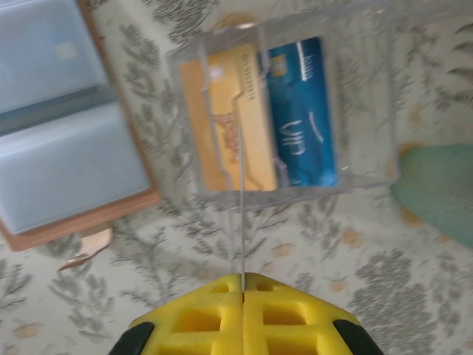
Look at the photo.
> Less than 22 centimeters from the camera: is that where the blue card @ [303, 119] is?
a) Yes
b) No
a
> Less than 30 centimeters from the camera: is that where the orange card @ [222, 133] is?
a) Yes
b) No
a
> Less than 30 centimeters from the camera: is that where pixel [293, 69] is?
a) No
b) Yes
b
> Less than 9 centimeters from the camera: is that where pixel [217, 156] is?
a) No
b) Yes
a
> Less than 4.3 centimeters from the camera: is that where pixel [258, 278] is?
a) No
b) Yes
a
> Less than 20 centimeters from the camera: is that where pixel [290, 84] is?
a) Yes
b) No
a
